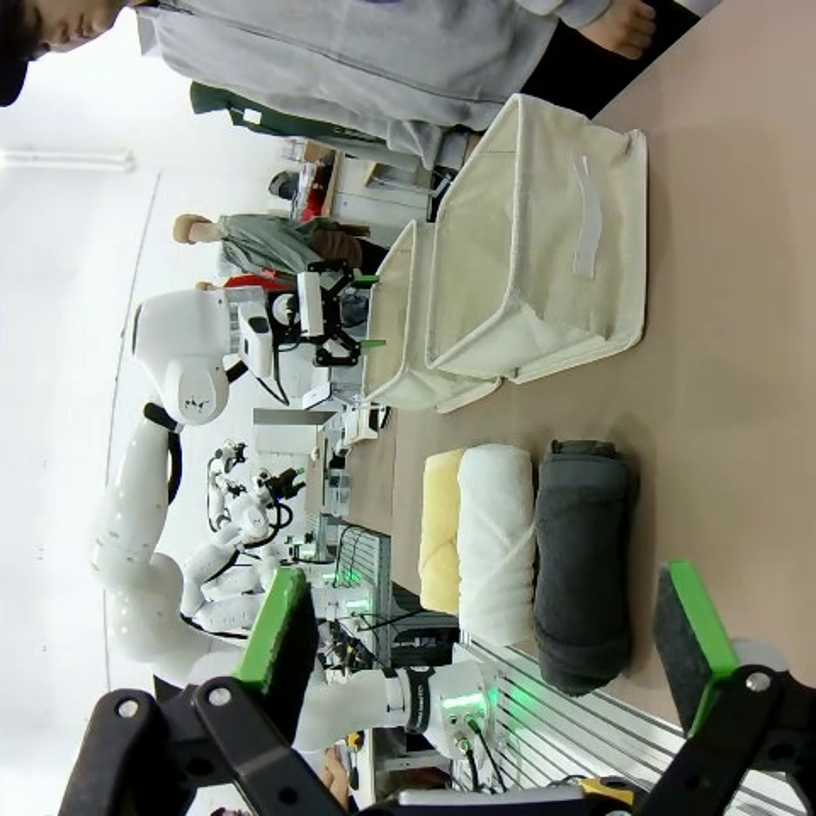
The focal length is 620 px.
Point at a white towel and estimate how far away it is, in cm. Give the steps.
Pixel: (497, 531)
Edges: (496, 446), (496, 643)
Apparent size = 643 - 446 = 197 px
True size ≈ 21.2 cm
Distance = focal length × true size / apparent size = 620 × 21.2 / 197 = 66.7 cm
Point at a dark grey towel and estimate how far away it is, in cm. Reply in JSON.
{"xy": [583, 621], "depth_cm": 46.8}
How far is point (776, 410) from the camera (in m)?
0.377
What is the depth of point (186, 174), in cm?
529.5
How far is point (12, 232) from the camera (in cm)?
438.6
